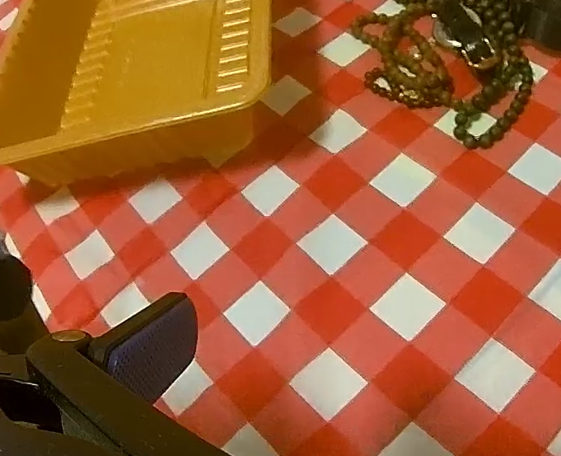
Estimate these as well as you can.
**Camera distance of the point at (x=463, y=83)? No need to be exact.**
about 0.37 m

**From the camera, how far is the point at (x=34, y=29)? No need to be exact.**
about 0.44 m

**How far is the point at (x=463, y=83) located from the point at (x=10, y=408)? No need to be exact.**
about 0.34 m

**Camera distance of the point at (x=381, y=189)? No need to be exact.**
about 0.34 m

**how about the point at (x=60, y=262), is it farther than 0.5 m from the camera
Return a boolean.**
false

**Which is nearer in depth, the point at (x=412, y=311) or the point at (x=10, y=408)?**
the point at (x=10, y=408)

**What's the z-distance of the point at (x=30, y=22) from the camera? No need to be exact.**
about 0.44 m

